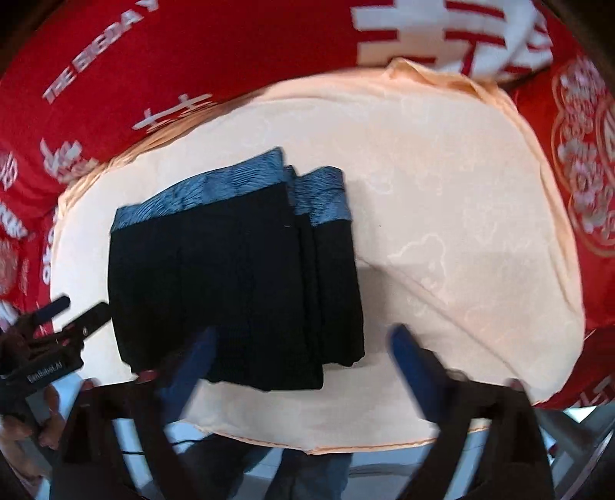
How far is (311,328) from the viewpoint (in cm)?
15.8

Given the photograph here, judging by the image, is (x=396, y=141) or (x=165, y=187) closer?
(x=396, y=141)

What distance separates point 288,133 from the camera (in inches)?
10.19

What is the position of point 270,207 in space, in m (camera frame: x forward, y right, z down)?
(0.167, -0.024, -0.040)

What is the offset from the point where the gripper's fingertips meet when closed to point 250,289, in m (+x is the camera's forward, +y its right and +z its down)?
(0.035, -0.038, -0.018)

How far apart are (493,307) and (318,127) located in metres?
0.277

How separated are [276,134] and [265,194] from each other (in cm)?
14.5

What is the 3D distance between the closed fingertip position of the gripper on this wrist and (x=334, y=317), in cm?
3.9

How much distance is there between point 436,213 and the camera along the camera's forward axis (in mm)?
204

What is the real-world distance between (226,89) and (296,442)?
45.8 centimetres

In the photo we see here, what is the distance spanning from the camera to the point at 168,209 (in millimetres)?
194

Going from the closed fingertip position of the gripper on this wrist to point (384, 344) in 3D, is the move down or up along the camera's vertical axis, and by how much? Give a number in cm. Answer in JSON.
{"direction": "down", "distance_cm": 3.8}

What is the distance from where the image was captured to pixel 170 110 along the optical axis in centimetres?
25.2

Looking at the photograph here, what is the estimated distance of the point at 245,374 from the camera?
0.161 m

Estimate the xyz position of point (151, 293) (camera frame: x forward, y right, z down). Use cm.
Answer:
(18.7, -14.1, 2.8)

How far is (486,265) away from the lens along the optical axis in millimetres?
186

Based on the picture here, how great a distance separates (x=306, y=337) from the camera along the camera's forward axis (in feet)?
0.507

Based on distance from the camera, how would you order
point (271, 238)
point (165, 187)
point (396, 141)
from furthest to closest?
1. point (165, 187)
2. point (396, 141)
3. point (271, 238)

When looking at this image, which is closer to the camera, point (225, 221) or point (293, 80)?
point (225, 221)

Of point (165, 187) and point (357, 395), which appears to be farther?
point (165, 187)

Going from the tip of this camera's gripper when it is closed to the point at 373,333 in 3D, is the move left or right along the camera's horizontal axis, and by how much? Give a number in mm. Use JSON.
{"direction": "right", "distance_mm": 63}

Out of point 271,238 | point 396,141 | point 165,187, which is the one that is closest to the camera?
point 271,238

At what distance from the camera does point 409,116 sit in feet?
0.737

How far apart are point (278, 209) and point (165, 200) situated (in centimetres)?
11.9

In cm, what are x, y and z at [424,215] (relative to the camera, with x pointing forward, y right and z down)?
(20.7, 11.7, -4.6)

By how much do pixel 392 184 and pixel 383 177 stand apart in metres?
0.012

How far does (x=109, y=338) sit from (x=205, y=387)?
0.727 ft
